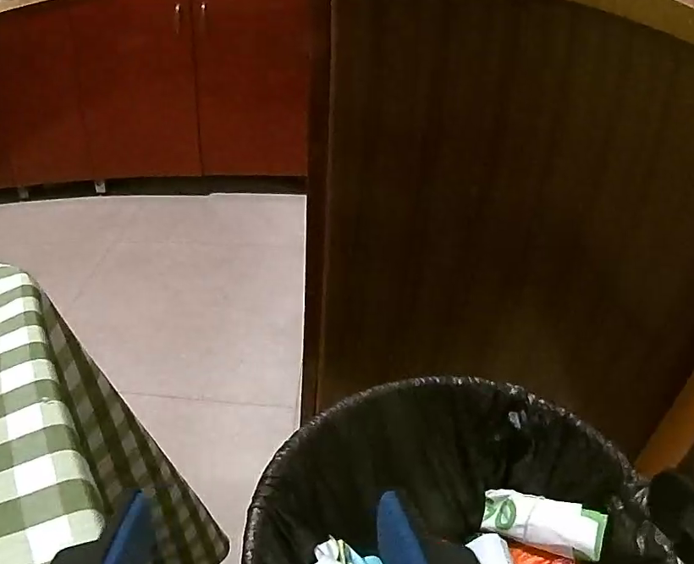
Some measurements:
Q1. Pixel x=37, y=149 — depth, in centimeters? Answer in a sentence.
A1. Measured from the camera, pixel x=37, y=149 is 156.4 centimeters away.

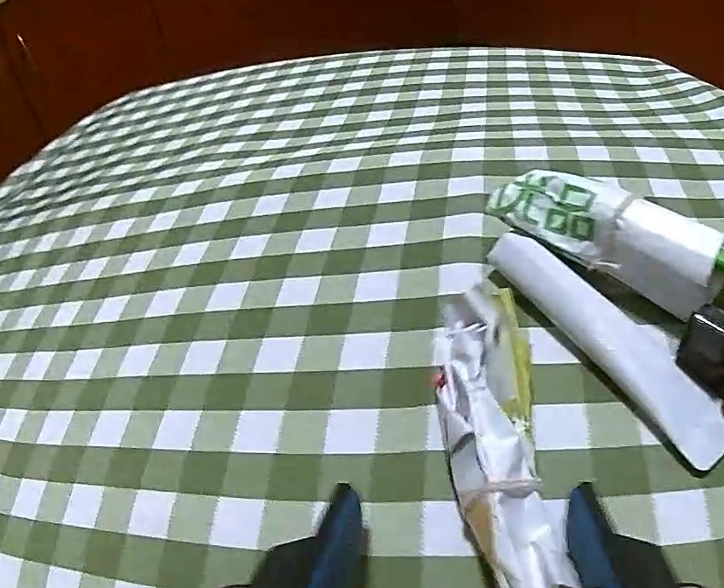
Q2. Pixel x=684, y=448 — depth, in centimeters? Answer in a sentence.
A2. Measured from the camera, pixel x=684, y=448 is 11.8 centimeters away.

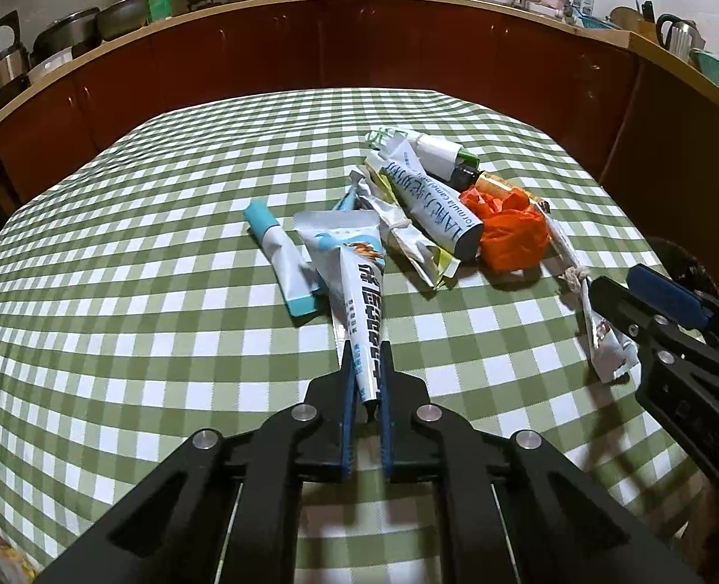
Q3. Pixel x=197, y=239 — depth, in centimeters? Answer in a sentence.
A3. Measured from the camera, pixel x=197, y=239 is 20.0 centimeters away.

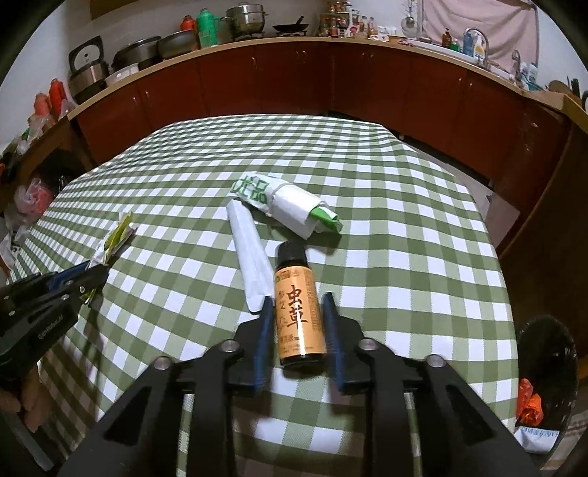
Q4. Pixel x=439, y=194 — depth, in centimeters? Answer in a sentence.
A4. Measured from the camera, pixel x=439, y=194 is 18.8 centimeters away.

